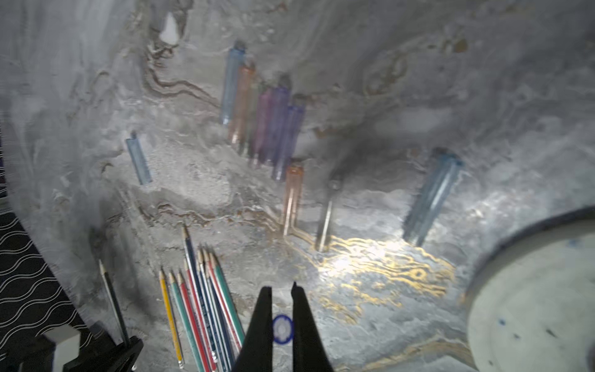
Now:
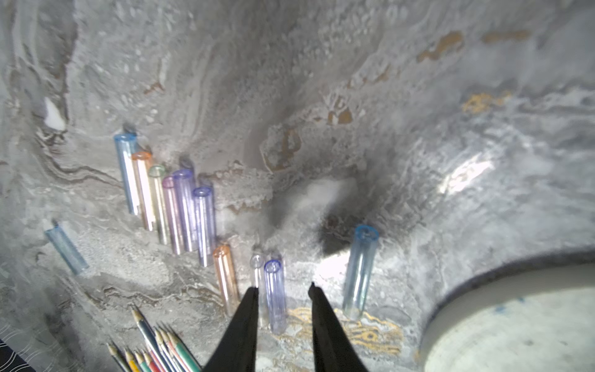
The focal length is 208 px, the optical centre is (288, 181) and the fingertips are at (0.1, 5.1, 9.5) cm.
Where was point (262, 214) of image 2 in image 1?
[345, 138]
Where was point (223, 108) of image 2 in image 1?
[340, 32]
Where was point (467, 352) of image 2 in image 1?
[525, 287]
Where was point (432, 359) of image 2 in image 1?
[485, 293]
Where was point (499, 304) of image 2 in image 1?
[575, 237]
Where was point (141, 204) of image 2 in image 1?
[231, 117]
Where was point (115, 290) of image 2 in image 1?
[170, 207]
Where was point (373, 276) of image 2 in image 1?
[440, 210]
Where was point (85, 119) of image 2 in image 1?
[199, 35]
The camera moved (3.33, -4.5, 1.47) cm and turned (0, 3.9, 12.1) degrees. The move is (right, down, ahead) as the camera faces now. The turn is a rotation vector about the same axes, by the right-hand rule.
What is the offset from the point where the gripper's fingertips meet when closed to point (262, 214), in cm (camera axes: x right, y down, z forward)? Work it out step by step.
Match in image 1: (345, 138)
Lens distortion: small
Corrected for the turn = (345, 138) rotated by (0, -3.9, -12.1) degrees = (320, 129)
Disparity in y = 129 - 214 = -85 px
Pixels from centre = 129 - 181 = -52 px
Depth = (focal length * move down - pixels from centre * move ahead) / disparity = (208 * (-4.5) - (-52) * 1.47) / (-85) = (-936 - (-76.44)) / (-85) = -859.56 / (-85) = 10.1 cm
Right of the camera = (x - centre x) * depth / focal length = (262 - 288) * 10.1 / 208 = -1.3 cm
Down from the camera = (y - centre y) * depth / focal length = (214 - 181) * 10.1 / 208 = 1.6 cm
From the fingertips = (right, down, depth) - fingertips = (-1.3, 1.6, 10.1) - (0.1, 5.1, 9.5) = (-1.4, -3.5, 0.6) cm
Would closing now pinch that exact spot? no
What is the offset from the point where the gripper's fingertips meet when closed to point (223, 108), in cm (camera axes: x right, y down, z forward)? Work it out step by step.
Match in image 1: (340, 32)
Lens distortion: small
Corrected for the turn = (340, 32) rotated by (0, -3.9, -12.1) degrees = (293, 27)
Disparity in y = 27 - 108 = -81 px
Pixels from centre = 27 - 181 = -154 px
Depth = (focal length * move down - pixels from centre * move ahead) / disparity = (208 * (-4.5) - (-154) * 1.47) / (-81) = (-936 - (-226.38)) / (-81) = -709.62 / (-81) = 8.8 cm
Right of the camera ≈ -2.7 cm
Down from the camera ≈ -2.9 cm
From the fingertips = (right, down, depth) - fingertips = (-2.7, -2.9, 8.8) - (0.1, 5.1, 9.5) = (-2.8, -8.0, -0.7) cm
Would closing now pinch that exact spot? no
